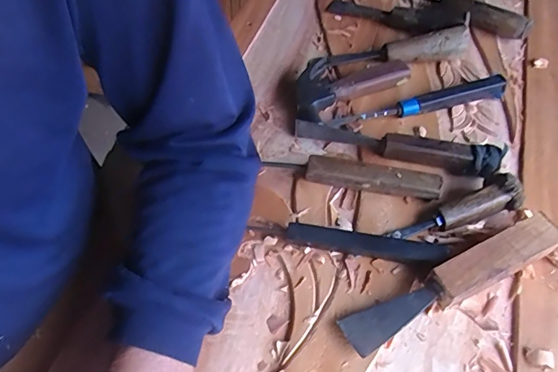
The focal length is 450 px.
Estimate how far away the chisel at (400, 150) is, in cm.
49.2
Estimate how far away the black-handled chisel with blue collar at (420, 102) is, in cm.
53.8
